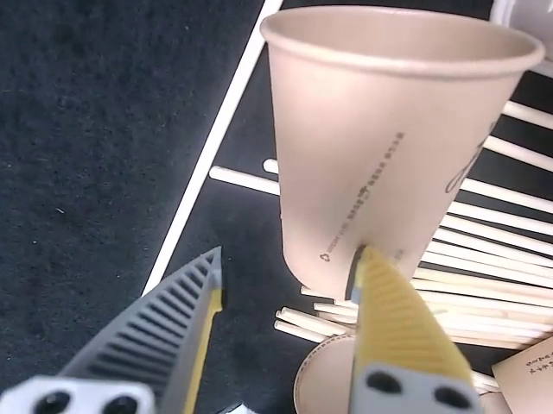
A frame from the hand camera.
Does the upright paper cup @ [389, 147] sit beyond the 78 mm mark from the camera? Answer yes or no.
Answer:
yes
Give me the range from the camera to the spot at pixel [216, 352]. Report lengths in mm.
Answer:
226
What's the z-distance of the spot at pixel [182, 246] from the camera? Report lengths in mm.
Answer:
191
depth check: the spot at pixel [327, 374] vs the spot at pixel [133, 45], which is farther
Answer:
spot at pixel [327, 374]
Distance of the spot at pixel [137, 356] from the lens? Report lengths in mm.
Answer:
85
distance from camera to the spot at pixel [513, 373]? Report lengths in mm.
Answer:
224
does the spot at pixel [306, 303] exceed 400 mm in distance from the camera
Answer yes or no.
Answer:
no
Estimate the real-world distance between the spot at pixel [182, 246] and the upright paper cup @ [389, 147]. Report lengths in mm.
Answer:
119
